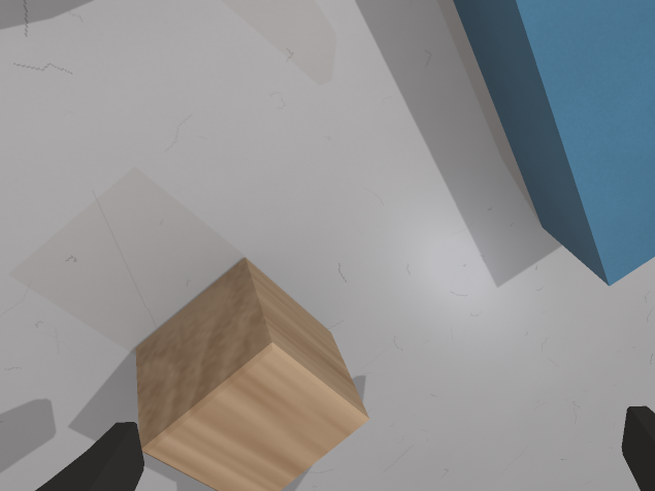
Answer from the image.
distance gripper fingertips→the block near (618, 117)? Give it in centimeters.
approx 9.4 cm
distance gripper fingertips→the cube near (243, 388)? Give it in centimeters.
approx 3.5 cm
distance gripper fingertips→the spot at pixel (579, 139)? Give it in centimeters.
approx 8.4 cm
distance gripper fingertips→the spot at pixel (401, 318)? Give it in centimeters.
approx 7.4 cm
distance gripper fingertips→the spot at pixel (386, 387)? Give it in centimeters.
approx 8.5 cm
